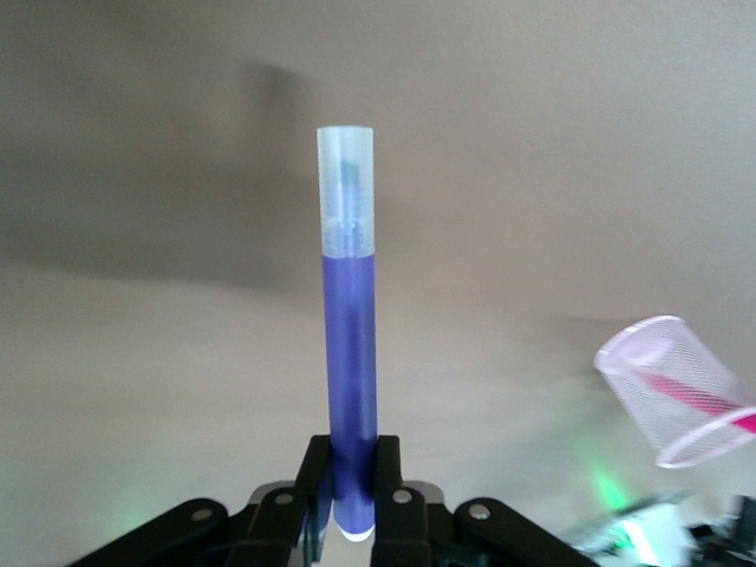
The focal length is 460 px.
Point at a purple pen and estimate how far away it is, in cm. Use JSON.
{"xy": [345, 147], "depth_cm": 12.1}
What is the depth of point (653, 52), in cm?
21.0
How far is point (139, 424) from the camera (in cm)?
30.4
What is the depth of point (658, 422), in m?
0.353
